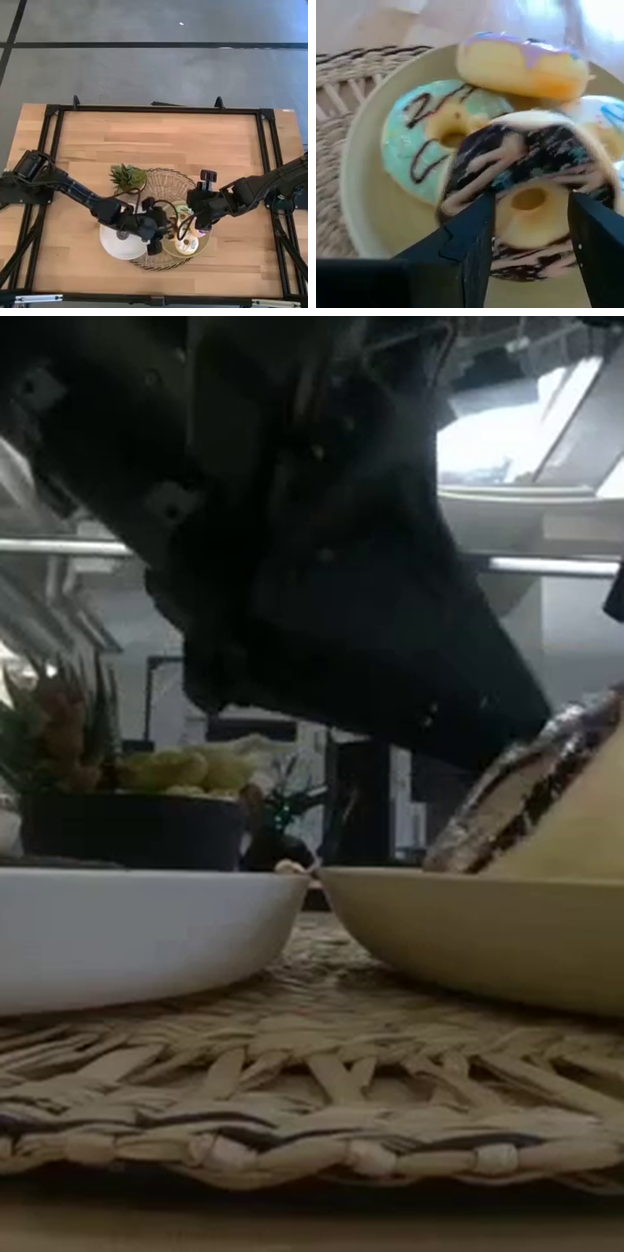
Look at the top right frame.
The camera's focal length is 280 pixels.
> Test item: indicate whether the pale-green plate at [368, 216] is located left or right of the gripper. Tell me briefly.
From what I can see, left.
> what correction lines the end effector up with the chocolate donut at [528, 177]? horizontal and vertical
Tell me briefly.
That's 0.2 cm left and 1.1 cm up.
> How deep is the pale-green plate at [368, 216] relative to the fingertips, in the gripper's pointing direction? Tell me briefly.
2.8 cm from the fingertips.
